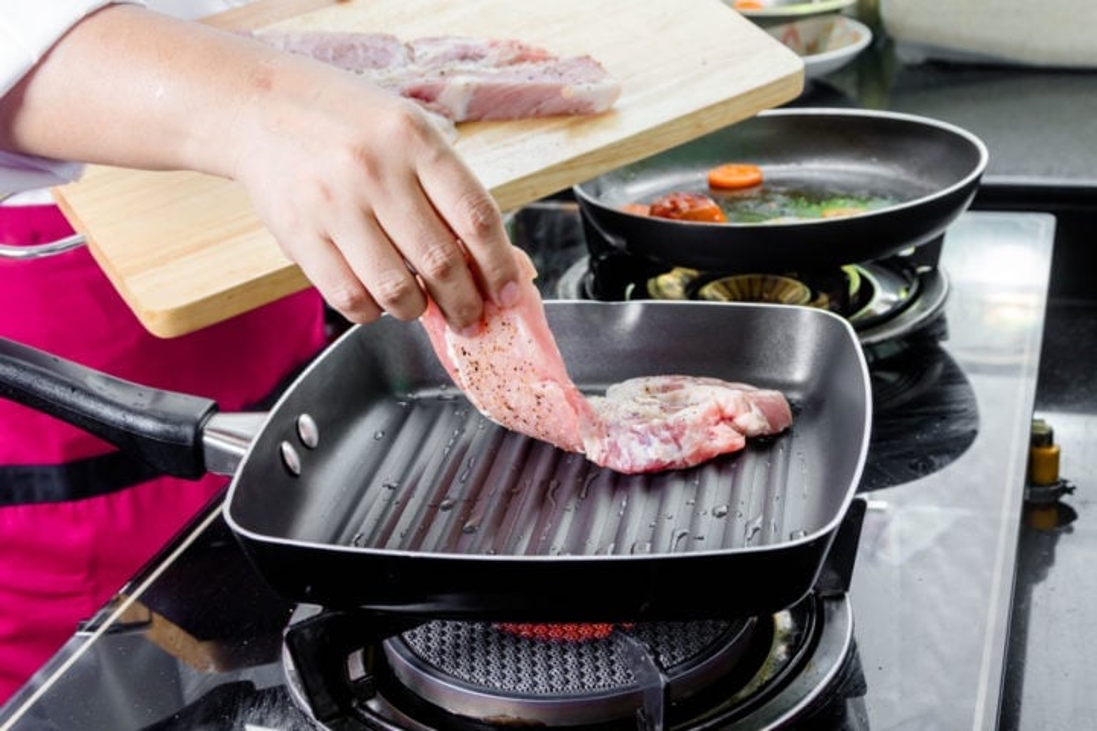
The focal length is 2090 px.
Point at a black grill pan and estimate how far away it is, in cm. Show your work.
Pixel: (544, 501)
Edges: (229, 506), (864, 451)
Apparent size = √((864 - 229)² + (506 - 451)²) = 637 px
Physical size ≈ 28.2 cm
Depth = focal length × physical size / apparent size = 2090 × 28.2 / 637 = 92.5 cm
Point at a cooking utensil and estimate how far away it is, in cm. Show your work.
Pixel: (797, 163)
Edges: (584, 218), (983, 166)
Apparent size = √((983 - 584)² + (218 - 166)²) = 402 px
Physical size ≈ 23.3 cm
Depth = focal length × physical size / apparent size = 2090 × 23.3 / 402 = 121.1 cm
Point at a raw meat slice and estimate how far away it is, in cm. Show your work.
Pixel: (598, 421)
Edges: (433, 344), (777, 433)
Apparent size = √((777 - 433)² + (433 - 344)²) = 355 px
Physical size ≈ 15.9 cm
Depth = focal length × physical size / apparent size = 2090 × 15.9 / 355 = 93.6 cm
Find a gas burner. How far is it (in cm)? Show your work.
Pixel: (837, 293)
Edges: (559, 280), (943, 299)
Apparent size = √((943 - 559)² + (299 - 280)²) = 384 px
Physical size ≈ 21.0 cm
Depth = focal length × physical size / apparent size = 2090 × 21.0 / 384 = 114.3 cm
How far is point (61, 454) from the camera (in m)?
1.141
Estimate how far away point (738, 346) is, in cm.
99.2
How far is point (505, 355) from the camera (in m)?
0.917
